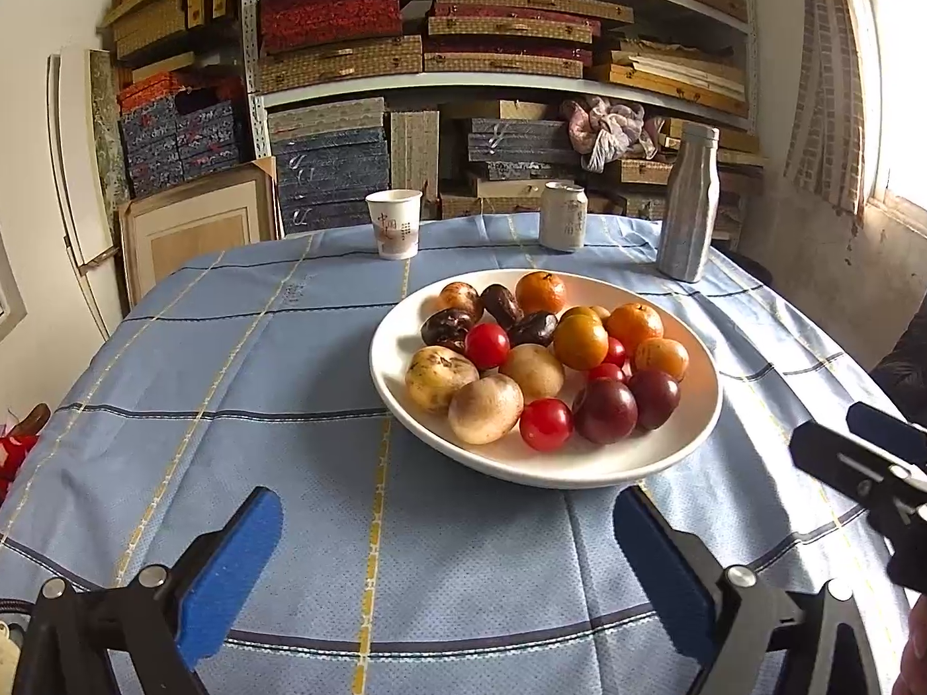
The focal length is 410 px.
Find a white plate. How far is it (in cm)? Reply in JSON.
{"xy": [395, 344], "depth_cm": 30.2}
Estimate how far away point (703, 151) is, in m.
0.364
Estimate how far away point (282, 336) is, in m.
0.368
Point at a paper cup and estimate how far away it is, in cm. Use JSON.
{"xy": [395, 209], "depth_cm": 47.0}
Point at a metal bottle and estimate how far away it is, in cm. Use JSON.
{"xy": [693, 191], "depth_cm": 39.7}
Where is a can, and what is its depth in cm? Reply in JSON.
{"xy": [564, 203], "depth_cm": 48.1}
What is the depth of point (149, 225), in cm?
108.0
